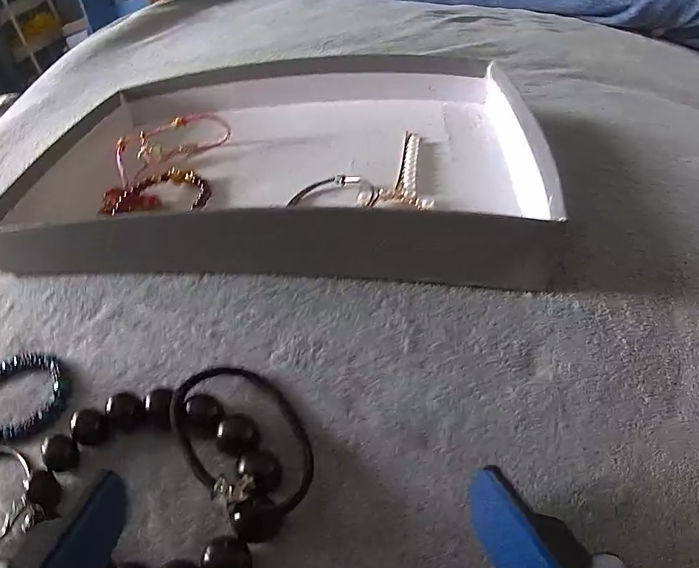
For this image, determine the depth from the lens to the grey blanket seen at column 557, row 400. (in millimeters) 139 millimeters
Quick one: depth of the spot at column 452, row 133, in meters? 0.268 meters
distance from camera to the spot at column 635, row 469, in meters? 0.117 meters
